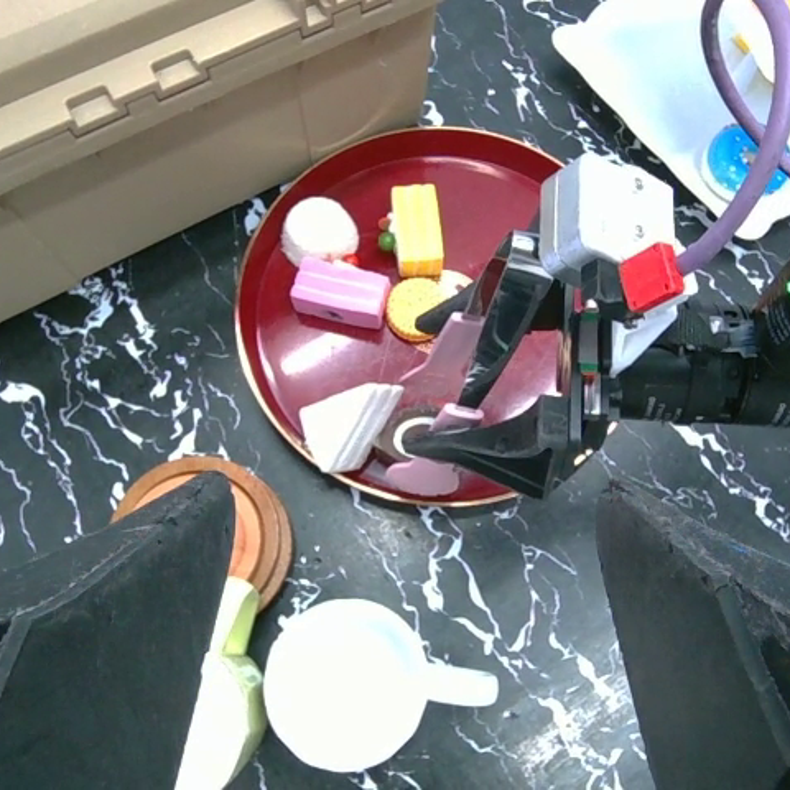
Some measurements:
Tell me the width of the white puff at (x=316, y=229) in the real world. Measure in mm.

around 55 mm

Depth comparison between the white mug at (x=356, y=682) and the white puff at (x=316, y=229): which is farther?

the white puff

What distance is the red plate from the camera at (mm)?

around 526 mm

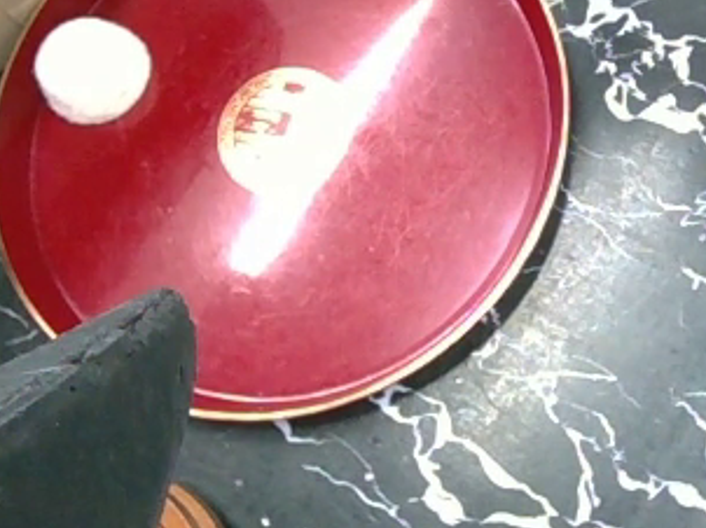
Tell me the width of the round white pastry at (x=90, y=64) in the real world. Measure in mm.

around 57 mm

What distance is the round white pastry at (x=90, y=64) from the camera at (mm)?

around 529 mm

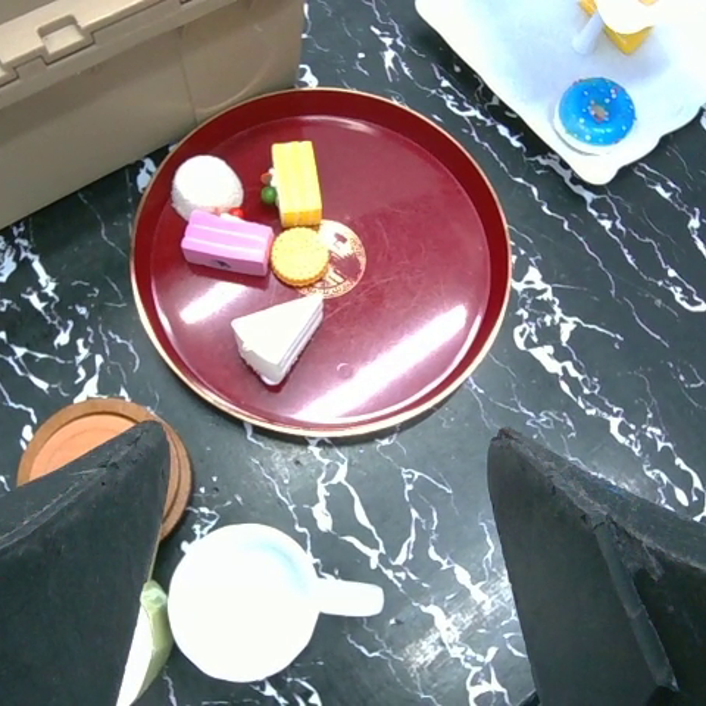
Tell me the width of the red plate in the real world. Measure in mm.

around 299 mm

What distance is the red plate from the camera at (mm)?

around 523 mm

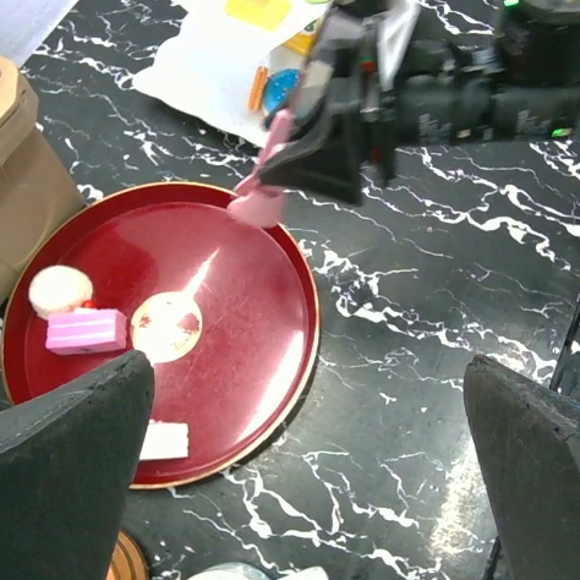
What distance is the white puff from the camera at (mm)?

around 507 mm

